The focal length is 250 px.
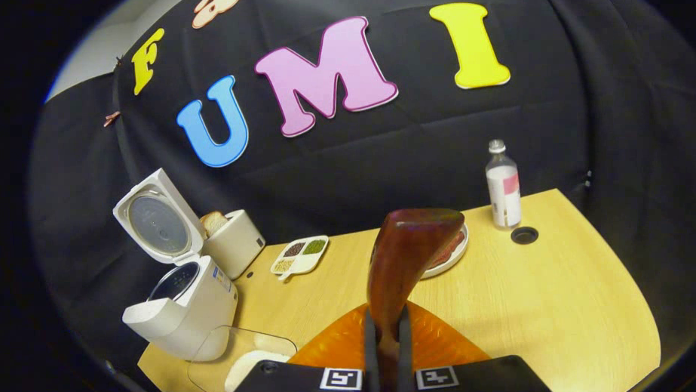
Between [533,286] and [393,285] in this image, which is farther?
[533,286]

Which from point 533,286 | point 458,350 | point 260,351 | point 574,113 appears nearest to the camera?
point 458,350

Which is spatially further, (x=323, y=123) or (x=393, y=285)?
(x=323, y=123)

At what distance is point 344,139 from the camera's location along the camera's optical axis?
651mm

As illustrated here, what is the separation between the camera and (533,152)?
52.0cm

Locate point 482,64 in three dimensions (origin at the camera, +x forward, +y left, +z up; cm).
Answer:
(46.1, -32.9, 38.8)

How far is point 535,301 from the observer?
22.5 centimetres

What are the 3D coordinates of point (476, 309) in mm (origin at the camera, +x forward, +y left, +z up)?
(273, -175, -185)

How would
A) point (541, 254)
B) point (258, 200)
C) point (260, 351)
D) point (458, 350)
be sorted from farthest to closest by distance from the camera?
point (258, 200), point (260, 351), point (541, 254), point (458, 350)

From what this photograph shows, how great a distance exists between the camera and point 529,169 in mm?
545

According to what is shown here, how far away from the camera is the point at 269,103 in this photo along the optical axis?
65.3 centimetres

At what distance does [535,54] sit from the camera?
392 millimetres

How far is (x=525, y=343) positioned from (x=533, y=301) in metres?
0.075

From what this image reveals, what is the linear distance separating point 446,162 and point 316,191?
0.400 meters

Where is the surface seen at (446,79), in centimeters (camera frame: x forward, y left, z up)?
(50.9, -23.8, 33.7)

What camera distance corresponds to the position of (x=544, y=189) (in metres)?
0.554

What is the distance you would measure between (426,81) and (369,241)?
476 millimetres

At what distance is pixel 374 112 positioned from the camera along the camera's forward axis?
0.597m

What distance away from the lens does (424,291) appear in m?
0.356

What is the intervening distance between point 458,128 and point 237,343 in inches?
30.74

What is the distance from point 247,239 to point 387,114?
1.992 feet

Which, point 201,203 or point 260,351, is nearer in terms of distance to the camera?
point 260,351

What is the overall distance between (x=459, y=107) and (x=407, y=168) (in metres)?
0.235
